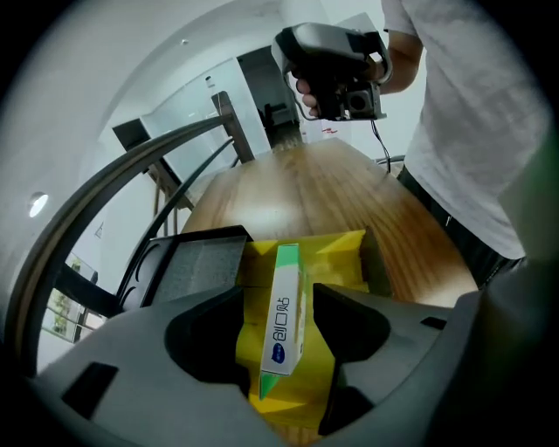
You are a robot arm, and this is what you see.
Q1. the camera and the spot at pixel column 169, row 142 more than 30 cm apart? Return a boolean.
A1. true

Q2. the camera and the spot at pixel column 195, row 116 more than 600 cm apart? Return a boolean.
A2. false

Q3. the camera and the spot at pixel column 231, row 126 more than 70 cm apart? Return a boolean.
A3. true

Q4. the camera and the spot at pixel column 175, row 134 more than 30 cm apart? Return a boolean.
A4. true

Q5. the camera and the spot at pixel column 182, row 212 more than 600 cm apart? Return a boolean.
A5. false

